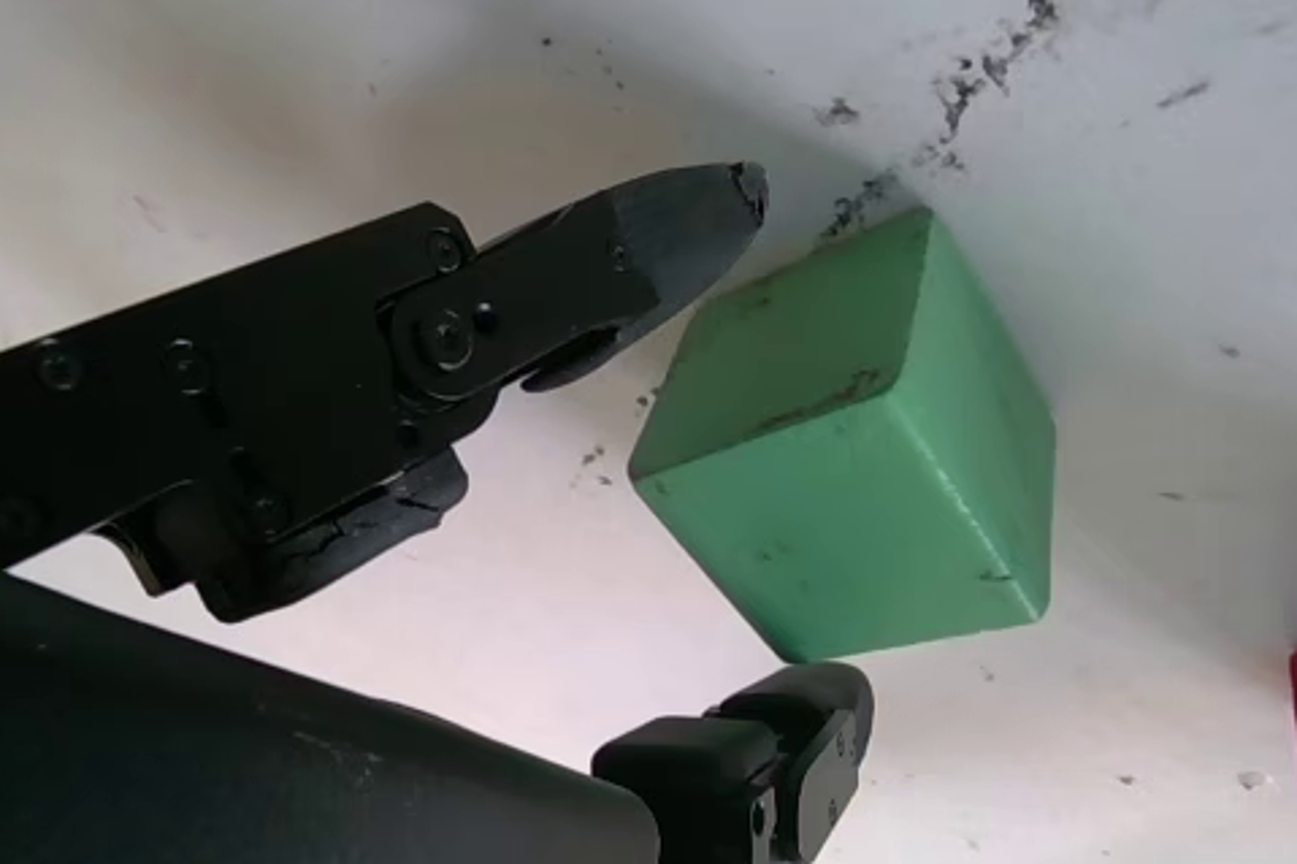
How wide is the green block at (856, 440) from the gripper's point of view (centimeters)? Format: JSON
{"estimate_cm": 6.7}
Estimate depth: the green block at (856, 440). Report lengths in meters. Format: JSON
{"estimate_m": 0.146}
